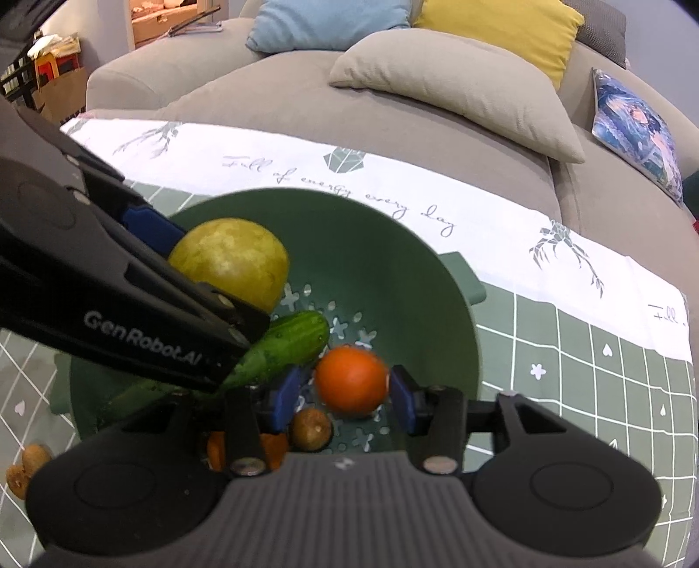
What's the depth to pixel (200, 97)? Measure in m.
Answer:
Approximately 0.483 m.
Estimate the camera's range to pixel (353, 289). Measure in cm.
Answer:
22.3 cm.
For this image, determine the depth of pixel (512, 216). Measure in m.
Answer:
0.337 m.
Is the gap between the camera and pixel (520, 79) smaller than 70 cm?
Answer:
Yes.
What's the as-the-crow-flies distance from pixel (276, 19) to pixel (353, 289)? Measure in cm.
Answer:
Estimated: 86.1 cm.
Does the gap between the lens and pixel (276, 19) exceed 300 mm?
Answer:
Yes.
